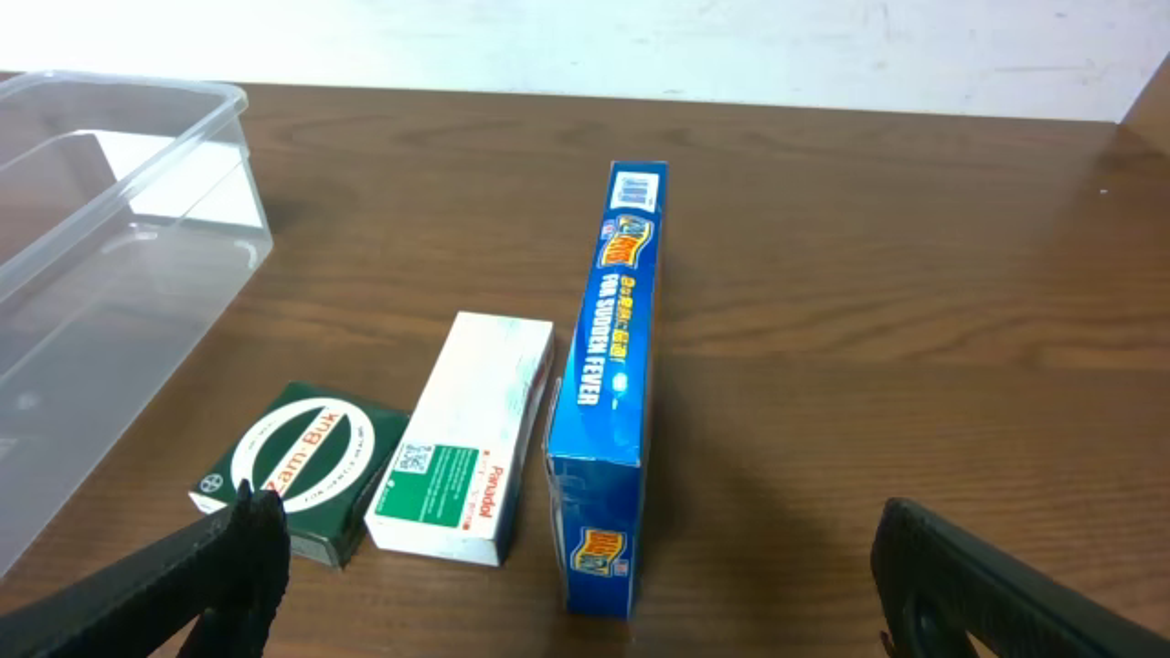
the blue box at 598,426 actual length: 7 in
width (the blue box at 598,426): 1 in
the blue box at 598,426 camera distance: 6 in
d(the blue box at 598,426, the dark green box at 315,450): 6 in
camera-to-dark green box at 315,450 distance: 10 in
